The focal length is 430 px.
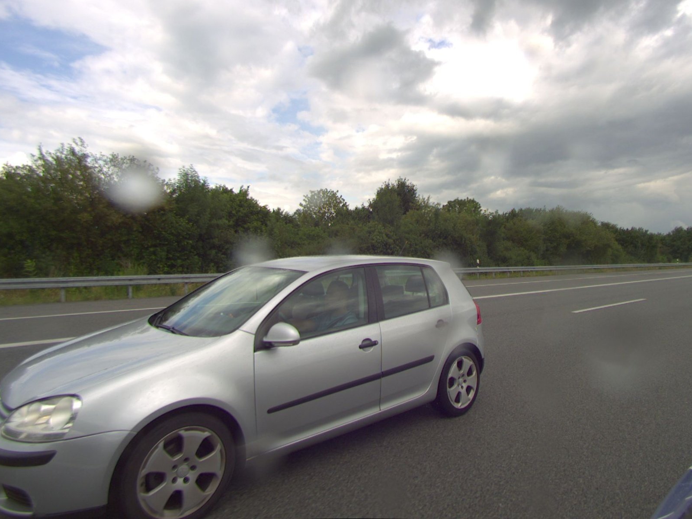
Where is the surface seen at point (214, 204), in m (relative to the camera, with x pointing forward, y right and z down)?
(31.34, -9.49, -3.83)

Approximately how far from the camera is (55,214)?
21991 mm

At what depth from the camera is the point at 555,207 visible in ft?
201

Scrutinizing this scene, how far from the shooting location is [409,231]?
4086 cm

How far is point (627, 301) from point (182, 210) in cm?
2350

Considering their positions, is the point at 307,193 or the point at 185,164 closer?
the point at 185,164

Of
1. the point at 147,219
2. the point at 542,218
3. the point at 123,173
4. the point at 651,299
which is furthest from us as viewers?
the point at 542,218

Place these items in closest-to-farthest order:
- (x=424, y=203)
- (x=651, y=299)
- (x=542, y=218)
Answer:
(x=651, y=299)
(x=424, y=203)
(x=542, y=218)

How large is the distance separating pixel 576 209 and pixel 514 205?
8396mm

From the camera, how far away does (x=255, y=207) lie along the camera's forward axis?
1286 inches

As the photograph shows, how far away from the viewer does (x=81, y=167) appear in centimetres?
2320

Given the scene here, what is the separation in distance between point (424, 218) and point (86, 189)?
98.9 ft

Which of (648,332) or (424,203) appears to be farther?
(424,203)

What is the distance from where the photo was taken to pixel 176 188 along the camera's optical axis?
87.5 feet

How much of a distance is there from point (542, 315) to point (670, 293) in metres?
10.1

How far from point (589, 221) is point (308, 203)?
130ft

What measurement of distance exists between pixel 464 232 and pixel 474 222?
148 inches

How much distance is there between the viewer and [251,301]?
4.27 meters

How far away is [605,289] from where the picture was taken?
18.0 meters

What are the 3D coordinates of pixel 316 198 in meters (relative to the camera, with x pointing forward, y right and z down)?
(54.27, -3.72, -7.38)

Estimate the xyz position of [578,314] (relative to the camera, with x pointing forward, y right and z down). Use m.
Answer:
(10.98, 6.05, 1.36)

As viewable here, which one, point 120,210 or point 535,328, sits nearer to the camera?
point 535,328

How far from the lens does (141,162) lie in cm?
2364
